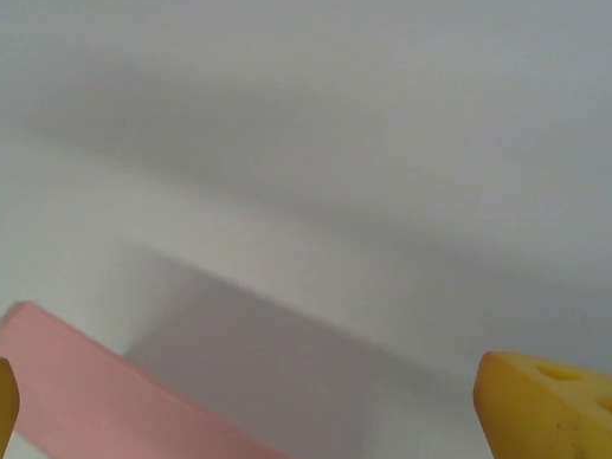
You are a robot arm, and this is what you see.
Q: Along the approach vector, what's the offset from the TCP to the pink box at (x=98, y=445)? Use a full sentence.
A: The approach-axis offset between the TCP and the pink box at (x=98, y=445) is 4.8 centimetres.
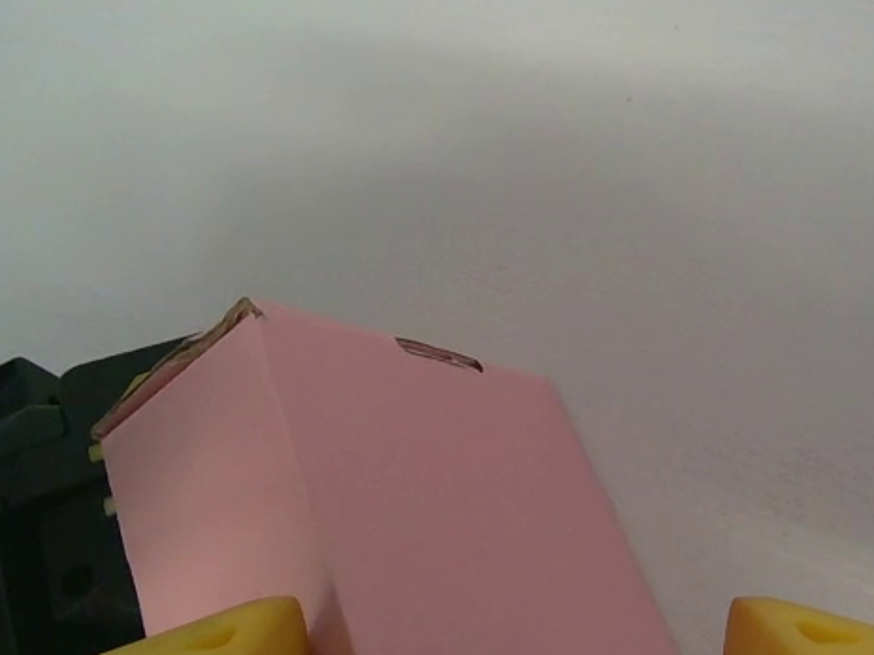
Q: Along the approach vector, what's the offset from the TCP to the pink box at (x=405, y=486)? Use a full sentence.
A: The approach-axis offset between the TCP and the pink box at (x=405, y=486) is 2.5 centimetres.
